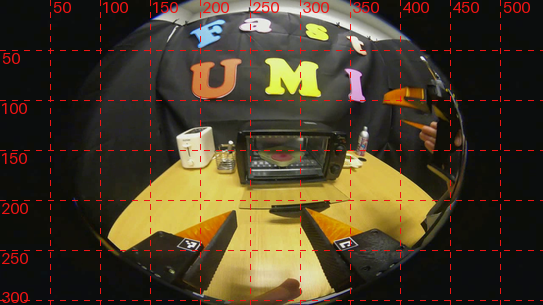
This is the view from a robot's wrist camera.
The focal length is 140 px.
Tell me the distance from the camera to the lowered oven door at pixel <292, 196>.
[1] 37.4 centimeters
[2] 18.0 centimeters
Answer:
[1] 37.4 centimeters
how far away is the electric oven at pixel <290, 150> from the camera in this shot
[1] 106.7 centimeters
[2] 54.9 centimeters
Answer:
[2] 54.9 centimeters
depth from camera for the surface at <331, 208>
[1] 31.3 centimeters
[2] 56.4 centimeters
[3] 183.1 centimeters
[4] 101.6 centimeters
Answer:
[1] 31.3 centimeters
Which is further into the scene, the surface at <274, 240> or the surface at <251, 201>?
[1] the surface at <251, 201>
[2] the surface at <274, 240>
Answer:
[1] the surface at <251, 201>
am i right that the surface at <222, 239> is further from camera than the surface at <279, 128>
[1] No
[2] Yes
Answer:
[1] No
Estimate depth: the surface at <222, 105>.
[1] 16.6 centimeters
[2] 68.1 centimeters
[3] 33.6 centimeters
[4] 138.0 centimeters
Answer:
[2] 68.1 centimeters
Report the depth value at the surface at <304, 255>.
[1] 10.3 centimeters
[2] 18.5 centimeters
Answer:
[2] 18.5 centimeters
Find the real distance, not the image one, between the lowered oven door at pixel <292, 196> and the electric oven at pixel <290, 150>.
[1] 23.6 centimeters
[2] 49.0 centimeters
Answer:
[1] 23.6 centimeters
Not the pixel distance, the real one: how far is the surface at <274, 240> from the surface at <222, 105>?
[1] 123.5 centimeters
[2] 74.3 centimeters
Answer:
[2] 74.3 centimeters
